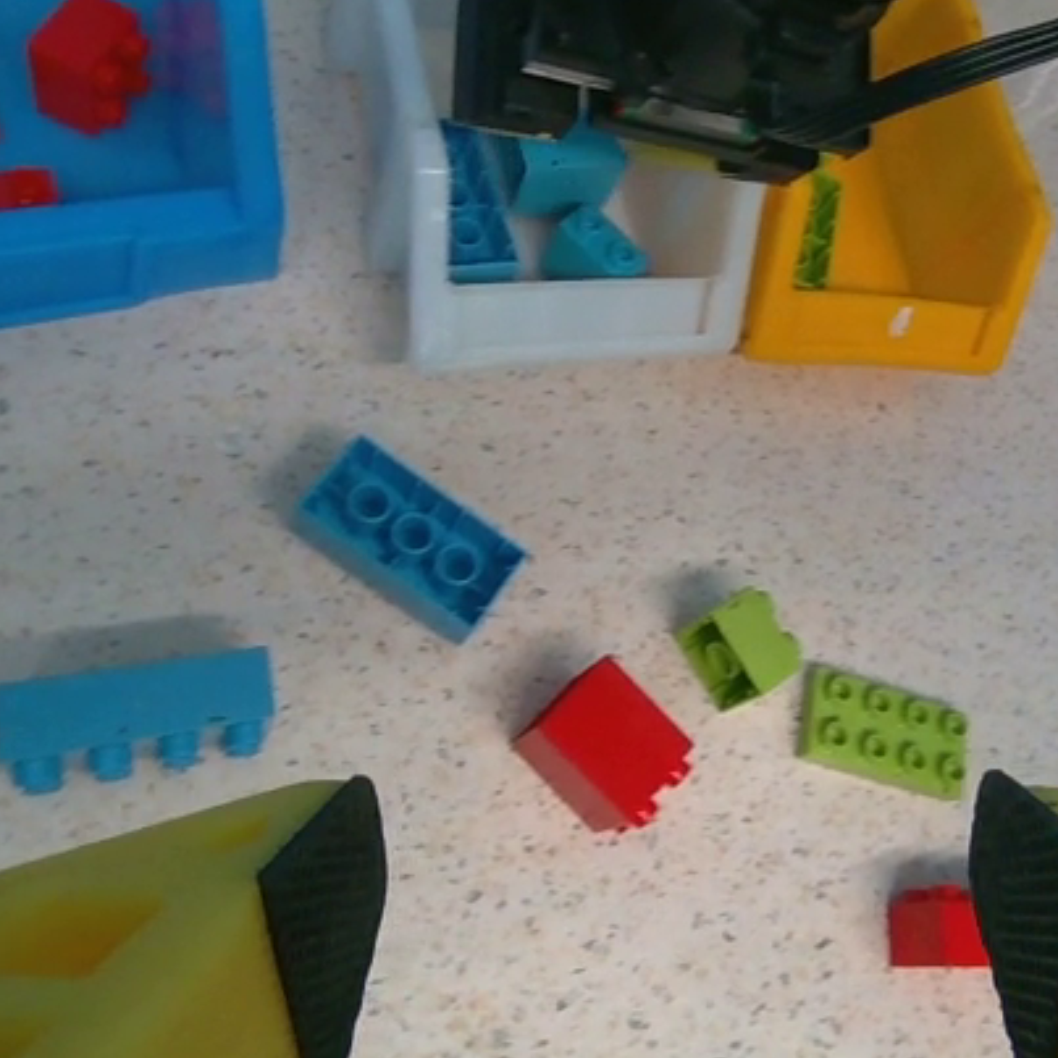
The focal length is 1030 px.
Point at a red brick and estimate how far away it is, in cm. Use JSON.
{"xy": [607, 744], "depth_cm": 29.6}
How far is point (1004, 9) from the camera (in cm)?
59.7
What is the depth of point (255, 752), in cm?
28.1
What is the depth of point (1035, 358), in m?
0.48
